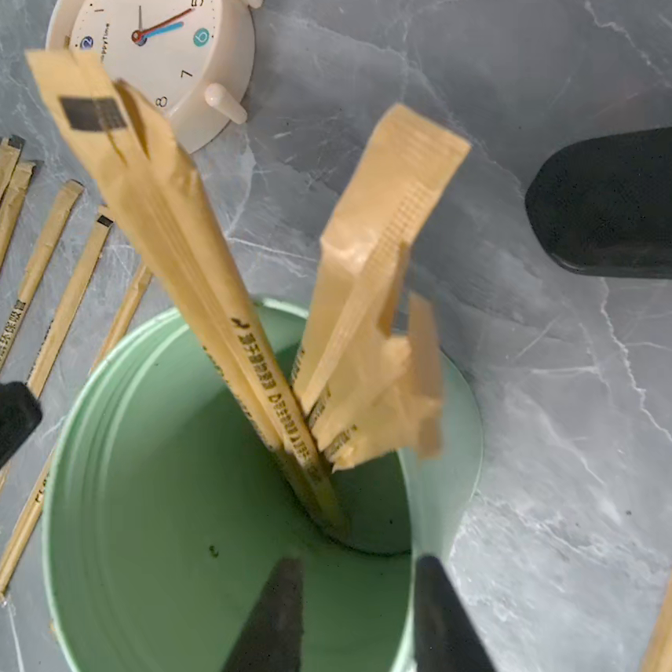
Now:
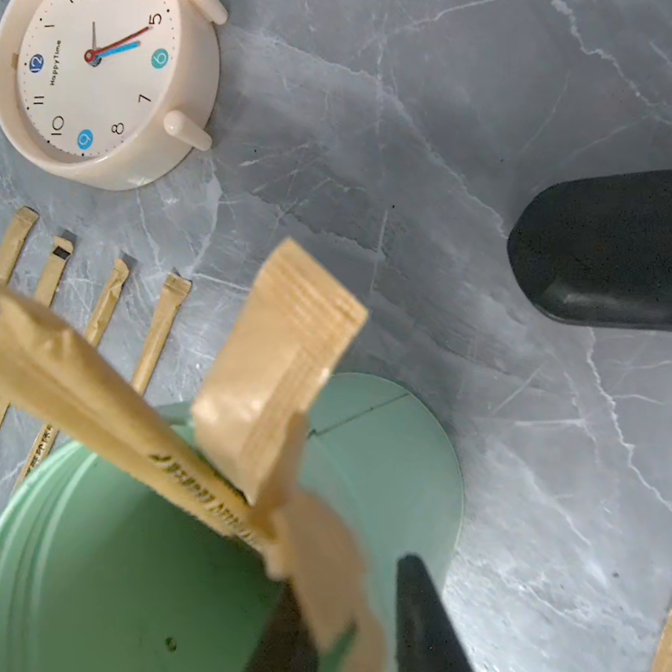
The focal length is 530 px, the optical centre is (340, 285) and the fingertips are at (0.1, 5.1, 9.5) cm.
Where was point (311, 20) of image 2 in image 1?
[341, 2]
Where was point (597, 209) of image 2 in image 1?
[613, 163]
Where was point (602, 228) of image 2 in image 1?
[618, 180]
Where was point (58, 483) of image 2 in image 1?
[137, 358]
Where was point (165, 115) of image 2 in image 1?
[206, 87]
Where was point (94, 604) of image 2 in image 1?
[151, 495]
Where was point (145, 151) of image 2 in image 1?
[186, 122]
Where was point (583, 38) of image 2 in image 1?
[597, 12]
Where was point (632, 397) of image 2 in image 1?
[644, 345]
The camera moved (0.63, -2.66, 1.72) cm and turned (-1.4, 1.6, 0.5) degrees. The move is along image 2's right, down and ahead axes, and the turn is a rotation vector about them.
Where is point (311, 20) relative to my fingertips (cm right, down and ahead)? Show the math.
In image 1: (341, 2)
Lens distortion: small, but non-square pixels can throw off triangulation
Estimated depth ≈ 28.7 cm
Right of the camera ≈ -1.6 cm
Down from the camera ≈ -13.5 cm
Offset = (right, down, depth) - fingertips = (-1.6, -13.5, 28.7) - (0.1, 5.1, 9.5) = (-1.7, -18.6, 19.2) cm
Between the fingers? no
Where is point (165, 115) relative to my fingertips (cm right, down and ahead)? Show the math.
In image 1: (206, 87)
Lens distortion: small, but non-square pixels can throw off triangulation
Estimated depth ≈ 26.5 cm
Right of the camera ≈ -8.8 cm
Down from the camera ≈ -8.0 cm
Offset = (right, down, depth) - fingertips = (-8.8, -8.0, 26.5) - (0.1, 5.1, 9.5) = (-8.9, -13.1, 17.0) cm
Between the fingers? no
